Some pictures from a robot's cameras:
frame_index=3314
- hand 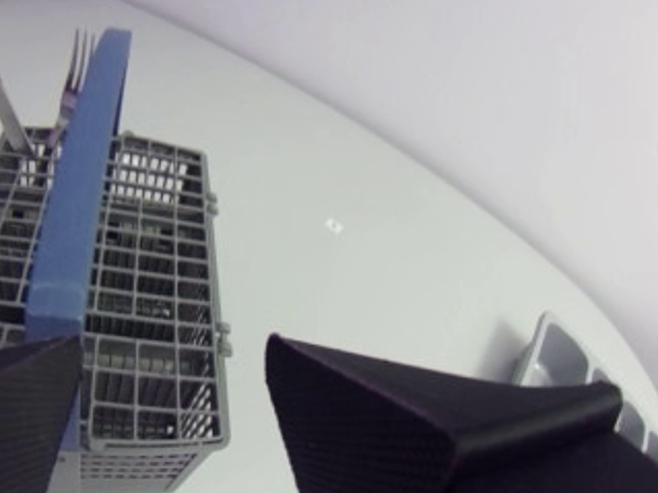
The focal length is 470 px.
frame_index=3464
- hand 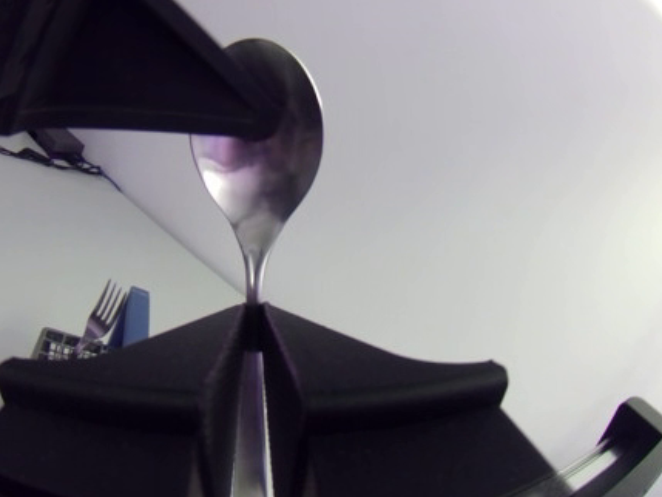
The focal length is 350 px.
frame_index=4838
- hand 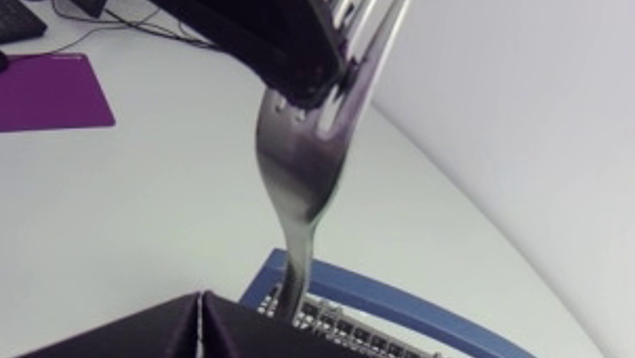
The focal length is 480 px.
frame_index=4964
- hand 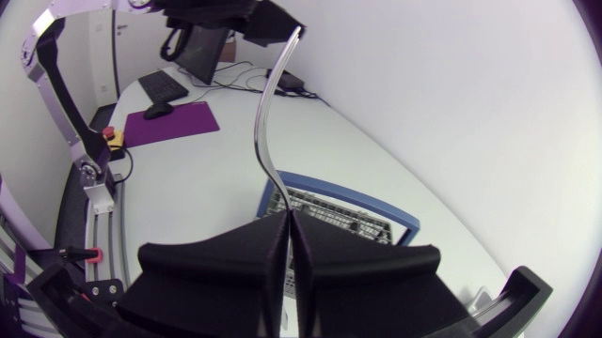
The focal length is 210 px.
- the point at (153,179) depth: 46.0 centimeters
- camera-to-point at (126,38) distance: 167.0 centimeters
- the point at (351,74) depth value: 87.3 centimeters
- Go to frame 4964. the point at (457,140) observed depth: 54.1 centimeters
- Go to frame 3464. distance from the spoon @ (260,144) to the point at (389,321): 67.5 centimeters
